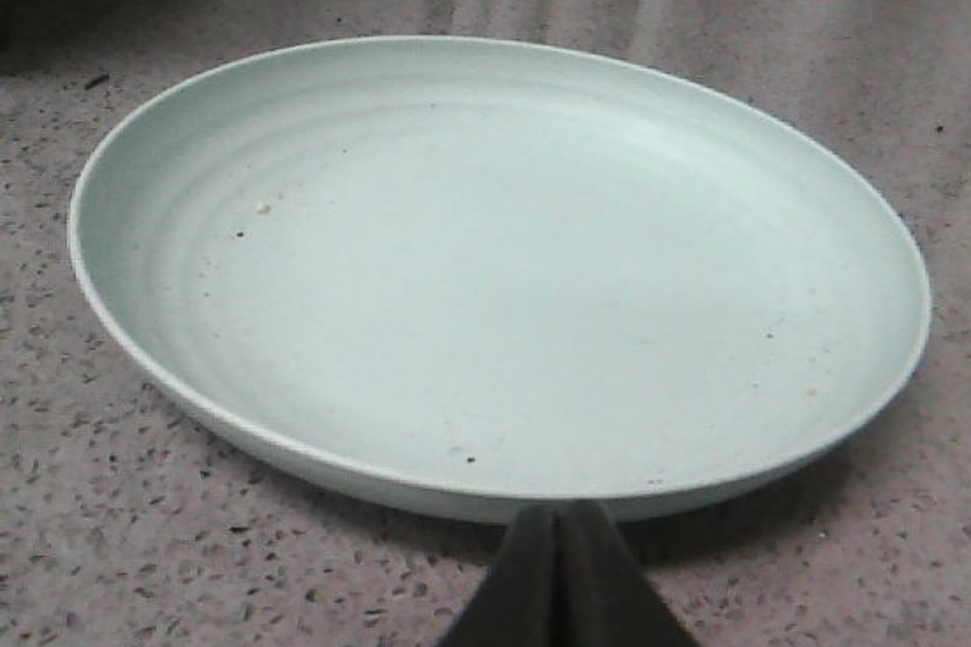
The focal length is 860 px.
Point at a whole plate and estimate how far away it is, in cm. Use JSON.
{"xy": [463, 278], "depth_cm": 22.7}
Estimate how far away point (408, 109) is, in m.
0.284
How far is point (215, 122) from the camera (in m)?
0.243
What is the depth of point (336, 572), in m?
0.154
